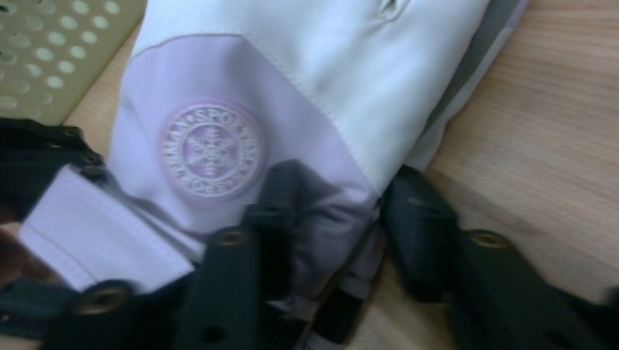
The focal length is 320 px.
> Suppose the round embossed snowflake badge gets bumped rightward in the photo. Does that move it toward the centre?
Yes
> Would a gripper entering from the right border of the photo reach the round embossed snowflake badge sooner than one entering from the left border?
No
